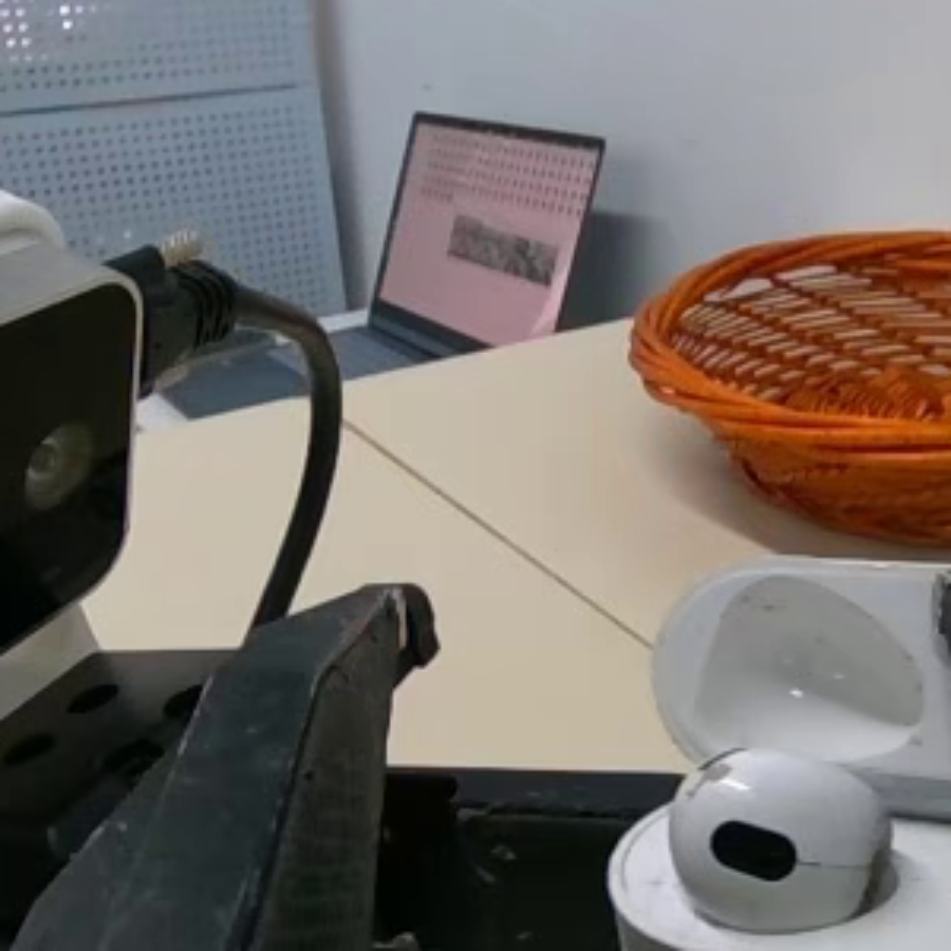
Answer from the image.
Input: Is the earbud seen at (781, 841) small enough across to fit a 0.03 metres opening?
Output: Yep.
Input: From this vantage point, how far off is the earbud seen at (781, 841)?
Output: Approx. 10 centimetres.
